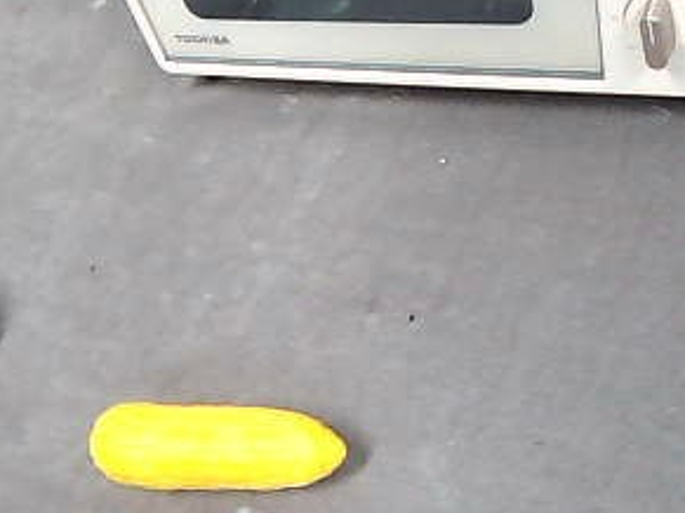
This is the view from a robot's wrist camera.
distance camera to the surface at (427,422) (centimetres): 52.7
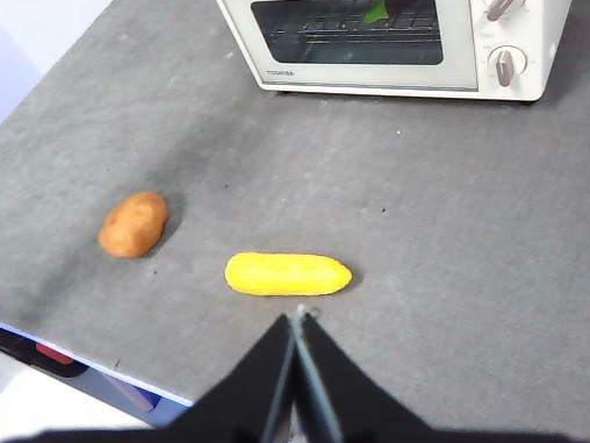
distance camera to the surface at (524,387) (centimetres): 41.7
